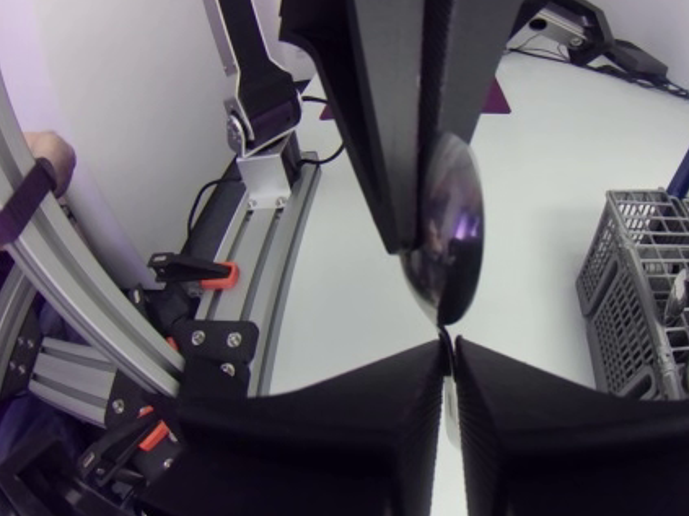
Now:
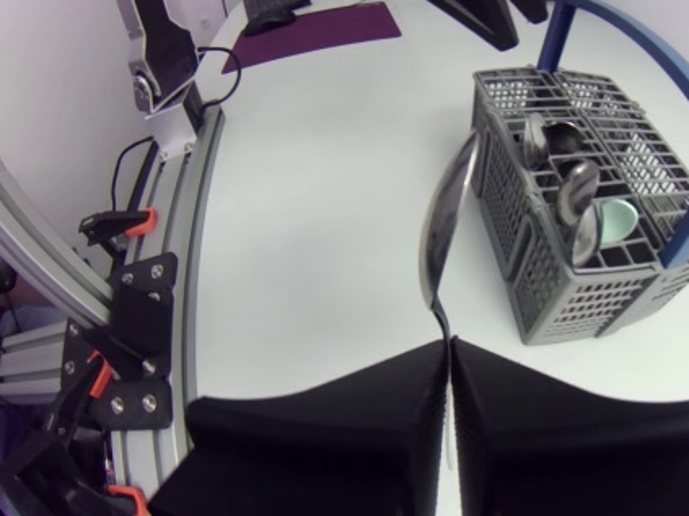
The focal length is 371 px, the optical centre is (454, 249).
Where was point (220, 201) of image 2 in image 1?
[310, 268]
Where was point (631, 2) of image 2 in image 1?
out of view
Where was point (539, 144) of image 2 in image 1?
[679, 298]
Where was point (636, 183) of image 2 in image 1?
out of view
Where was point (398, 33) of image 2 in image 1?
[507, 109]
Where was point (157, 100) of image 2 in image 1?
[250, 144]
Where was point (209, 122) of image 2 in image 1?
[305, 178]
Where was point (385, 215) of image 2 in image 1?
[489, 324]
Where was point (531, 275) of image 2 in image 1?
hidden
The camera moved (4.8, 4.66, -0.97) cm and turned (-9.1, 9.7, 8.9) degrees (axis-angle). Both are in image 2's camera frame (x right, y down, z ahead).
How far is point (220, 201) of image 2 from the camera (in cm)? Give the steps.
Same point in image 1: (310, 268)
Lens distortion: too large to triangulate
Depth by eye ~ 36.0 cm
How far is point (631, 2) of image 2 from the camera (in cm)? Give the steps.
Same point in image 1: out of view, so can't triangulate
Depth by eye ~ 69.8 cm
